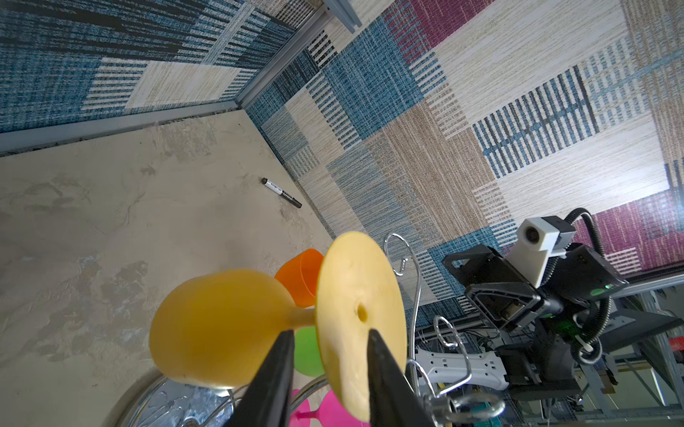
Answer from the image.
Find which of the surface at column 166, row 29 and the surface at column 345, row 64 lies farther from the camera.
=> the surface at column 345, row 64
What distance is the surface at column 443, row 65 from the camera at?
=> 22.8 inches
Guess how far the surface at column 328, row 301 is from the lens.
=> 3.7 inches
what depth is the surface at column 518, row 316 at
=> 12.4 inches
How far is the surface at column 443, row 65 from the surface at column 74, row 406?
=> 32.2 inches
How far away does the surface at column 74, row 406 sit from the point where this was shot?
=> 9.7 inches
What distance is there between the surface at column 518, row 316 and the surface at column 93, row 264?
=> 21.8 inches
